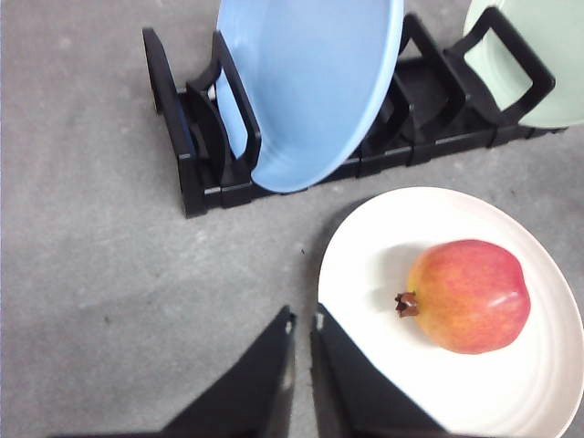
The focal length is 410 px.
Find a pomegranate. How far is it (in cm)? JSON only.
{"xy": [470, 295], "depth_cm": 26.2}
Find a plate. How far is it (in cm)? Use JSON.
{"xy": [383, 245], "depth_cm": 34.2}
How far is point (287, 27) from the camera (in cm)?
31.8
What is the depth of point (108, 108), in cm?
36.0
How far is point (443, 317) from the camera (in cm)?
26.8
